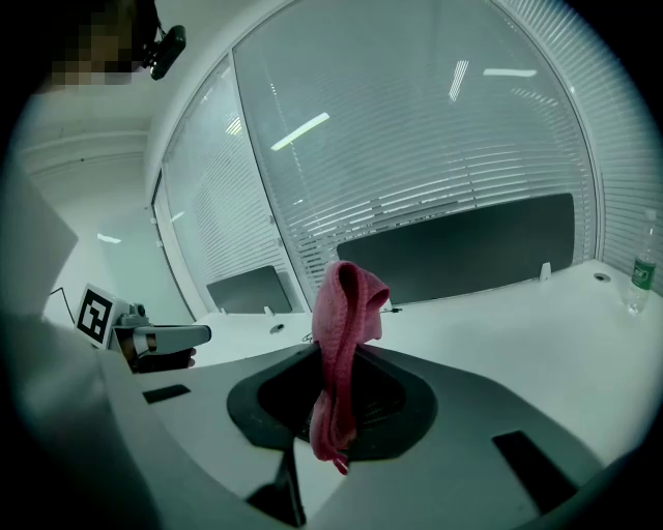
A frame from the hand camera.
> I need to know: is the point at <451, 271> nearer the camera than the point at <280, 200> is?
yes
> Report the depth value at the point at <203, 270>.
101.1 cm
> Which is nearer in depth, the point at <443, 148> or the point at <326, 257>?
the point at <443, 148>
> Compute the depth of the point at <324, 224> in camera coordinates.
53.6 cm
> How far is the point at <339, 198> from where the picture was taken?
48.4 cm
